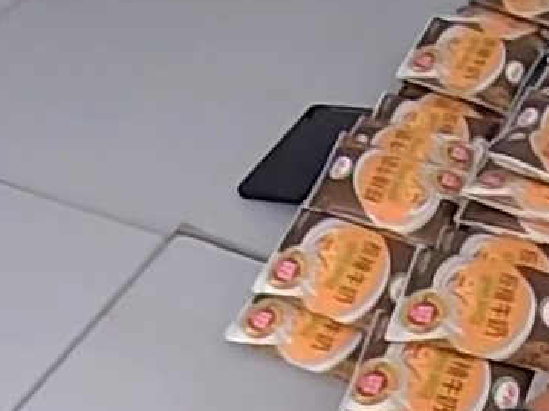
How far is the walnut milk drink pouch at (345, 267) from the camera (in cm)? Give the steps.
Edges: (269, 256), (389, 297)
Physical size ≈ 10.7 cm
Size in the image = √((389 - 269)² + (297 - 256)²) = 127 px
Focal length ≈ 930 px
Distance = focal length · physical size / size in the image = 930 · 10.7 / 127 = 78.4 cm
